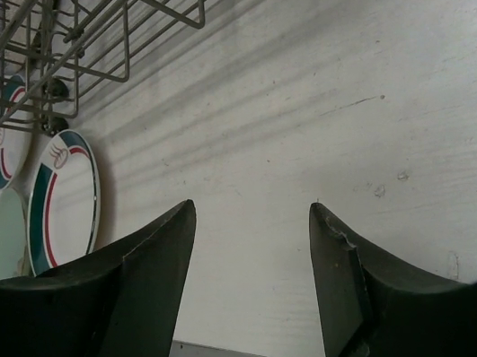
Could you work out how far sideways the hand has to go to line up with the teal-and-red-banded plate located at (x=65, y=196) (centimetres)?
Left by 25.7 centimetres.
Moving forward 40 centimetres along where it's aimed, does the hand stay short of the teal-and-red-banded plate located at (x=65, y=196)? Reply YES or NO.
NO.
